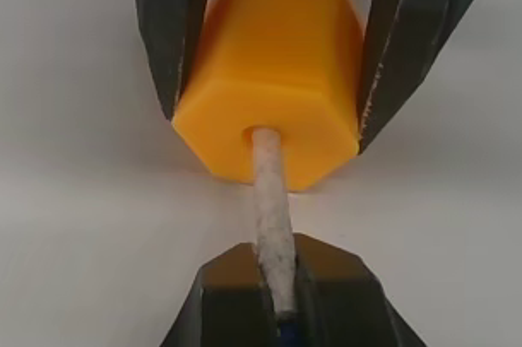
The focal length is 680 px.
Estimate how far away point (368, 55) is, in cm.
10.9
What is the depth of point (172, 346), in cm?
7.4
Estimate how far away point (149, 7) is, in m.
0.104
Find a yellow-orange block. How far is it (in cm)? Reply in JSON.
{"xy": [276, 72], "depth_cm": 10.6}
